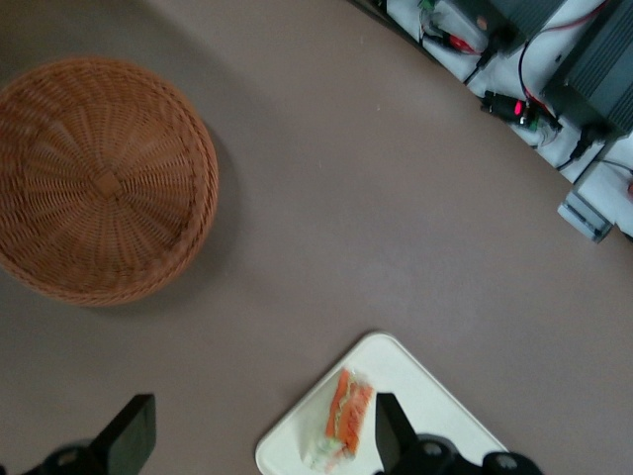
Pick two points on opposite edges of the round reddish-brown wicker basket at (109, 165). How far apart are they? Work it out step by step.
Physical size ≈ 28.7 cm
Opposite edges: (109, 59), (109, 304)
Apparent size = 304 - 59 = 245 px
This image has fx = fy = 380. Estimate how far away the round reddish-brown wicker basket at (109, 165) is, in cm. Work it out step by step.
Depth = focal length * physical size / apparent size = 380 * 28.7 / 245 = 44.5 cm
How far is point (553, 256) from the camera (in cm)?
55.1
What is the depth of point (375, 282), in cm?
53.4
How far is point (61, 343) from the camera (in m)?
0.51
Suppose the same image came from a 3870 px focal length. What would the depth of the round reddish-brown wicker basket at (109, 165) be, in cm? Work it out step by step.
Depth = focal length * physical size / apparent size = 3870 * 28.7 / 245 = 453.3 cm
